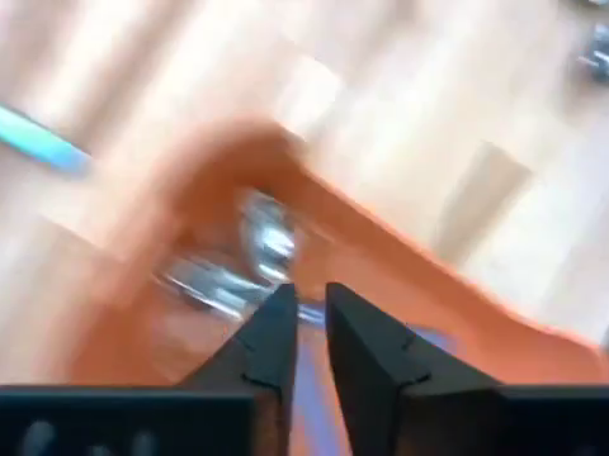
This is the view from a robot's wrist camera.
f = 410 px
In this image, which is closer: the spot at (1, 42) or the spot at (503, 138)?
The spot at (1, 42)

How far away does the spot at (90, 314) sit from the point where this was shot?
About 21.1 cm

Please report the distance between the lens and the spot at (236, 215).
About 22.1 cm

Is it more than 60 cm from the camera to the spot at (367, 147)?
Nope

